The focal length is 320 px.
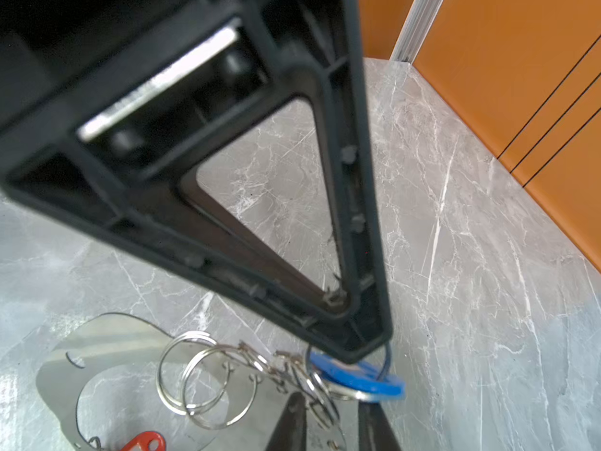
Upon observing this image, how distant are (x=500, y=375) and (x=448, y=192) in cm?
24.5

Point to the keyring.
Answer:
(243, 355)

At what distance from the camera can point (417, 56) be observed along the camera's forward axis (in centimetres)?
75.3

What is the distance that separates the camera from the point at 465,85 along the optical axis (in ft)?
2.109

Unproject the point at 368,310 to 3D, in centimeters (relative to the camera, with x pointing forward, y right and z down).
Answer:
(7.9, 1.7, 1.9)

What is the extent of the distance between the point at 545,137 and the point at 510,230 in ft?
0.662

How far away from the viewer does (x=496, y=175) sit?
0.529 meters

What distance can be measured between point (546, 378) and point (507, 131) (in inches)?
17.17

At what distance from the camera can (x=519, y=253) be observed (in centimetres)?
42.1

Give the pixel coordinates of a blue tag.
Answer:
(360, 378)

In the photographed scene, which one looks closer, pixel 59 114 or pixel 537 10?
pixel 59 114

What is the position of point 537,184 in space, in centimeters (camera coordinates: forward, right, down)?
(54.2, 42.8, -7.0)

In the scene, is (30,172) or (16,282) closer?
(30,172)

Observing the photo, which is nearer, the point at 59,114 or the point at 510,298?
the point at 59,114

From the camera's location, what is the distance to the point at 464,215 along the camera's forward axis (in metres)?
0.438

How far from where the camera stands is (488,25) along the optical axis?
58.3 centimetres

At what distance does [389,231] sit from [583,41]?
432 millimetres

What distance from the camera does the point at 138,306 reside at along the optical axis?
268 millimetres

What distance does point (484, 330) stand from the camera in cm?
33.1
